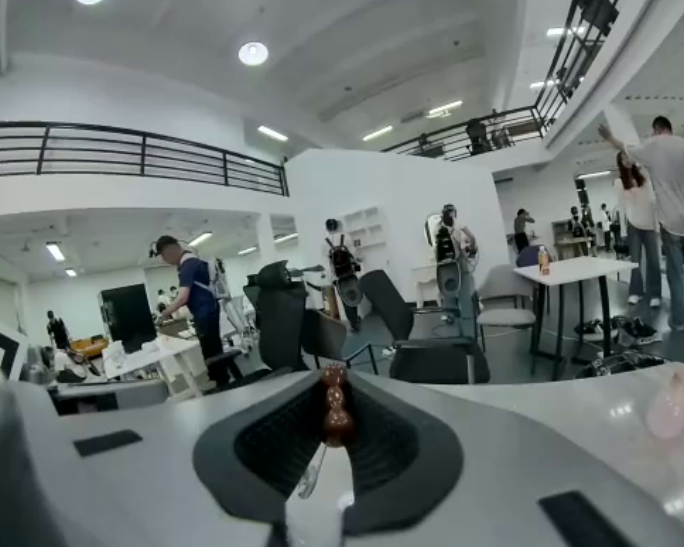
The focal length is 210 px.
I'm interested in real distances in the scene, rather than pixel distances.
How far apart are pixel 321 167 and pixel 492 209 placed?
3.16 m

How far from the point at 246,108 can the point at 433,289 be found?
5.59m

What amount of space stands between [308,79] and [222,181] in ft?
12.17

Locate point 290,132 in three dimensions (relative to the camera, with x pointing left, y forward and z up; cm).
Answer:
(141.5, 519.9, 391.8)

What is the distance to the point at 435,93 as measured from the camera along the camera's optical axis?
16.155 ft

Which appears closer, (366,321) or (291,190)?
(366,321)

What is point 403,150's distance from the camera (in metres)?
4.99

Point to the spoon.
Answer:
(308,479)

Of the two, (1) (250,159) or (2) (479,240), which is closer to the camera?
(2) (479,240)

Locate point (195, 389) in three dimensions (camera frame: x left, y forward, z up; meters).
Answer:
(0.952, 1.133, -0.761)

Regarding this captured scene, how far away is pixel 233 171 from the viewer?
3662mm

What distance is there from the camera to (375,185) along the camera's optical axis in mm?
3494

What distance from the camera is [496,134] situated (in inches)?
141.16

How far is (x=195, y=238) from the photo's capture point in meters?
4.45

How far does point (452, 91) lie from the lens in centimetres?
471.6

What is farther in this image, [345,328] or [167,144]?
[167,144]

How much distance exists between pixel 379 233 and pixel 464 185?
152.6 centimetres

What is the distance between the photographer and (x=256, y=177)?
4.16 meters
